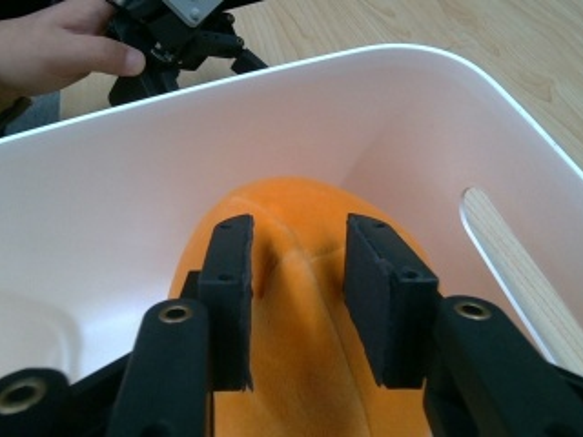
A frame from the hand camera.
Between the spot at (237,148) and the spot at (46,28), which is further from where the shot was taken? The spot at (46,28)
Which is nearer to us in this shot, the spot at (527,155) or the spot at (122,343)? The spot at (527,155)
ok so the spot at (144,46) and the spot at (481,292), which one is further away from the camera in this shot The spot at (144,46)
Estimate the camera's range to the spot at (388,39). 39.5 cm
dist the spot at (122,343) to the spot at (388,39)? 35.9 cm
